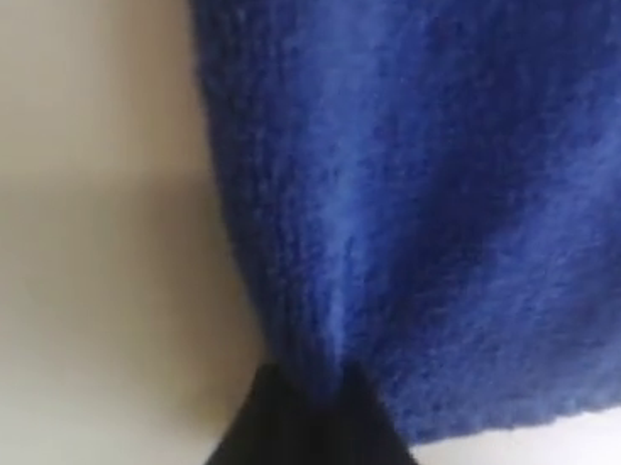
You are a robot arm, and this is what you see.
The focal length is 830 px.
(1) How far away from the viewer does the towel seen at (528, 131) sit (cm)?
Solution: That's 11.3cm.
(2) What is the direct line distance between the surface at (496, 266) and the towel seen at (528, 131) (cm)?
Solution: Around 2.0cm, point to point.
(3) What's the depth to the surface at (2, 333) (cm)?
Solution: Looks like 10.8cm.
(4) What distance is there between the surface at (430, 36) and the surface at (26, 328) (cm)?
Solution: Roughly 6.4cm in a straight line.
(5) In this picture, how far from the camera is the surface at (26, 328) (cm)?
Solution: That's 10.9cm.
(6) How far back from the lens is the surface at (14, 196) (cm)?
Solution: It's 10.1cm away.
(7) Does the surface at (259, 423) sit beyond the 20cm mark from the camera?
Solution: No.
